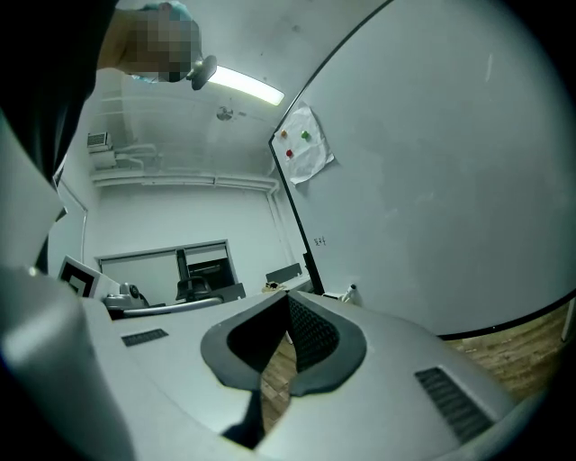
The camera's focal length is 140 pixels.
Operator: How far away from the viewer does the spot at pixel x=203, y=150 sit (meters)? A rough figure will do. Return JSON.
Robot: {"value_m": 2.2}
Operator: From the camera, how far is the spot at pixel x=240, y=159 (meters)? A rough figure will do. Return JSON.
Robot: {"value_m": 2.8}
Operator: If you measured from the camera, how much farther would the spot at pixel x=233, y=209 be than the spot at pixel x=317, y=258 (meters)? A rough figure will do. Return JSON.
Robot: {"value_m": 2.1}
